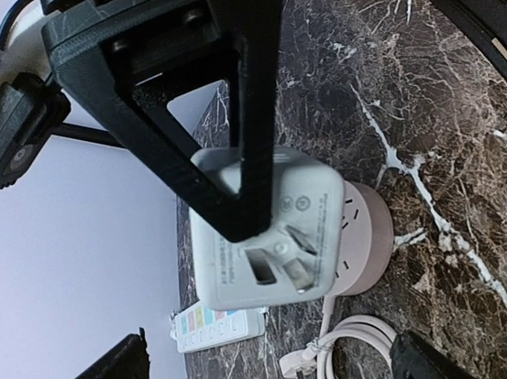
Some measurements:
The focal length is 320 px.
gripper to the power strip @ (199, 329): go left or go right? Answer: Left.
How far does the hand need to go straight ahead to be even with the power strip @ (199, 329)? Answer: Around 270 mm.
